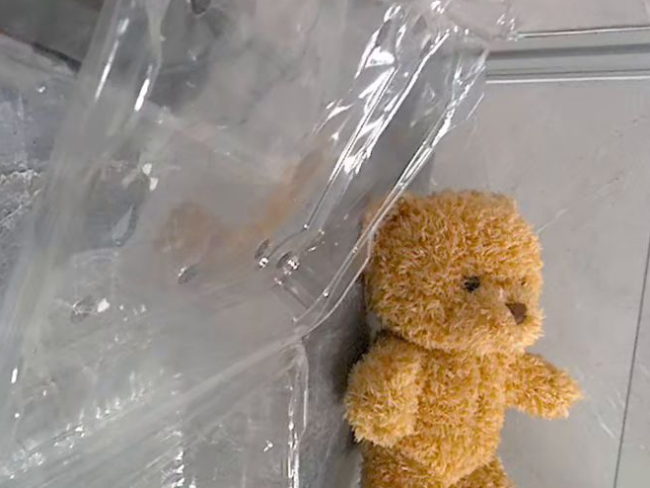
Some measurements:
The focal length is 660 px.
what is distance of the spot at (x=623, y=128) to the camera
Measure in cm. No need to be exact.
72 cm.
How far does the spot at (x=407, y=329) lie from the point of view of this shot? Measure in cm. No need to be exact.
51 cm.
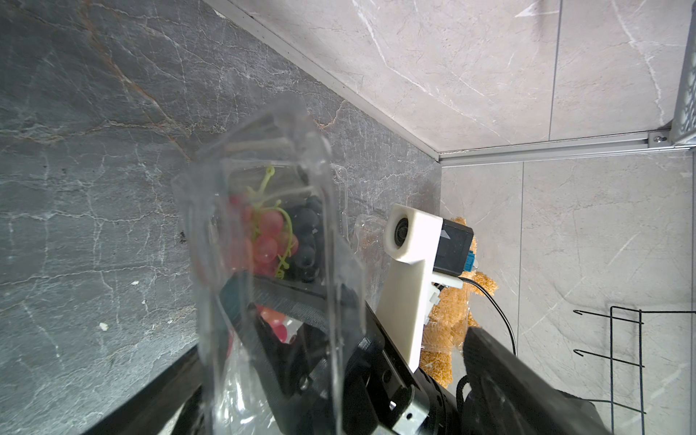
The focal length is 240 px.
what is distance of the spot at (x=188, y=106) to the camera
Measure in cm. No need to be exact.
18 cm.
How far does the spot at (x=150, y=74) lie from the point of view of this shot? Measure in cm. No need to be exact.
16 cm.
